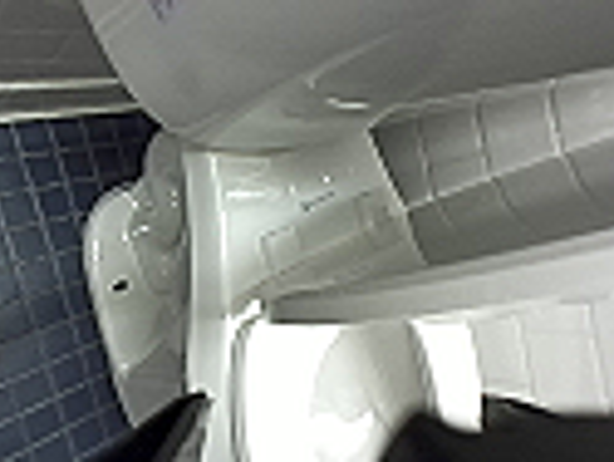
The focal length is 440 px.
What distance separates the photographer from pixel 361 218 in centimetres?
47.9

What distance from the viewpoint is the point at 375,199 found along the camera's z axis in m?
0.504

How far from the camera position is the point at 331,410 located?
418 mm

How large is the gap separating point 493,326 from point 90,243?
23.47 inches

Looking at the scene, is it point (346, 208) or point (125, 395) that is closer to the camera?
point (346, 208)

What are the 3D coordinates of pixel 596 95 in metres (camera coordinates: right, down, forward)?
(0.296, -0.139, 0.481)

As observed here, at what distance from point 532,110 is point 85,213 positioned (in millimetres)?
637

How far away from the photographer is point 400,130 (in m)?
0.634

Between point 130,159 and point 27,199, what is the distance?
0.180m

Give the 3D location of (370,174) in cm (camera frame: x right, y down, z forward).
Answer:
(7.1, -6.3, 50.5)

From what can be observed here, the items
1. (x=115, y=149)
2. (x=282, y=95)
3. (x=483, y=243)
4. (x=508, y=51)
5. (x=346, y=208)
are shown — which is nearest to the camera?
(x=508, y=51)

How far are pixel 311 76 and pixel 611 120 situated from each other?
38.5 cm

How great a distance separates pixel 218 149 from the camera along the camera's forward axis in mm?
362

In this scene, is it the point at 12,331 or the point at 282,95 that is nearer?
the point at 282,95

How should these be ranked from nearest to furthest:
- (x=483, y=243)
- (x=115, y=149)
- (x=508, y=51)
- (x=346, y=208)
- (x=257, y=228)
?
(x=508, y=51) < (x=257, y=228) < (x=346, y=208) < (x=483, y=243) < (x=115, y=149)

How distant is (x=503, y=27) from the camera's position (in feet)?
0.630

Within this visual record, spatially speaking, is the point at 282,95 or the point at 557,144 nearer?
the point at 282,95

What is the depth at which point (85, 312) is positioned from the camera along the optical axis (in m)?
0.661

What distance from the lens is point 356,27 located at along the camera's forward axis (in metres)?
0.206

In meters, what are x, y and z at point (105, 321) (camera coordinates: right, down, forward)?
(-0.315, 0.142, 0.660)

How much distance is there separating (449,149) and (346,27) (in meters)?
0.418

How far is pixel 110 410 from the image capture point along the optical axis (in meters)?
0.669

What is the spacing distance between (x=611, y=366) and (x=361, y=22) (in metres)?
0.509
